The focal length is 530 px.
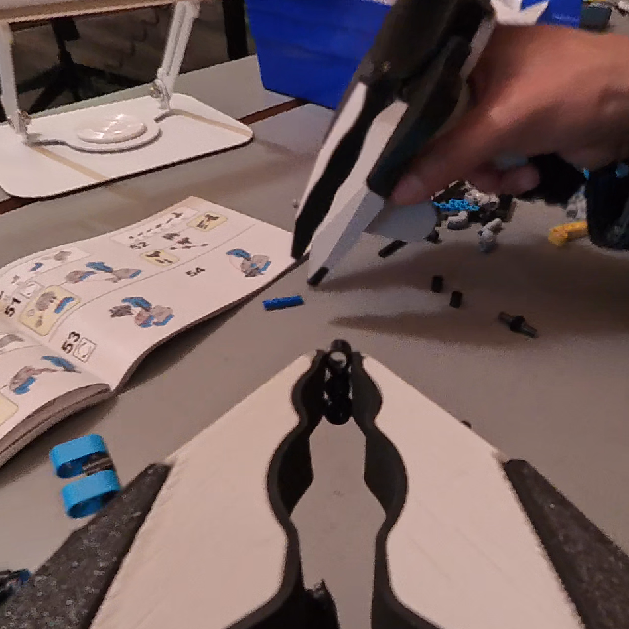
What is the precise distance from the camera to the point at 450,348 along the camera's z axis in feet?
1.005

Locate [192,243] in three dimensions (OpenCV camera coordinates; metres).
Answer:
(-0.084, -0.044, 0.398)

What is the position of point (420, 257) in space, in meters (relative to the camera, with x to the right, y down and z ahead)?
(0.077, -0.035, 0.385)

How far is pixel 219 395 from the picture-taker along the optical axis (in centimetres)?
27.9

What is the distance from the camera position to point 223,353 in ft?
1.000

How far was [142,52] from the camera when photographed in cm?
295.1

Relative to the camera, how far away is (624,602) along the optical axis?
0.062 m

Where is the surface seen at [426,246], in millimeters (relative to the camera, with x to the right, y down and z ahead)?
(83, -43, 397)

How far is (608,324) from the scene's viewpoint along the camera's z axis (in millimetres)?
321

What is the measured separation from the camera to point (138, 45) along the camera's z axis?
119.20 inches

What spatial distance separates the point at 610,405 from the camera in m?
0.267

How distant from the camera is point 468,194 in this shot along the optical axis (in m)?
0.447
